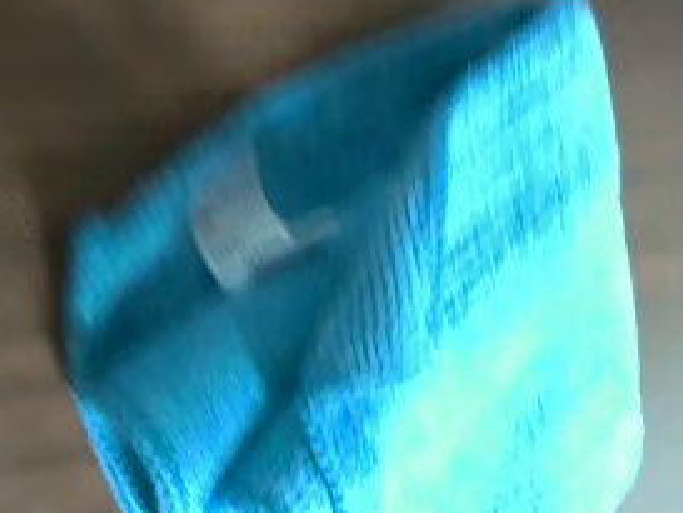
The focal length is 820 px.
### depth check: the spot at <53, 426> vs the spot at <469, 301>, which is farther
It would be the spot at <469, 301>.

### which is deeper the spot at <436, 73> or the spot at <556, 436>
The farther one is the spot at <556, 436>.

### Work out how far the spot at <474, 46> is from the camera's viewpoint. In cm, please. Round it.
Close to 18 centimeters.

### Tell me the distance between the camera and the spot at <491, 489>. In cm, please. Round it.
I'd say 18 centimeters.

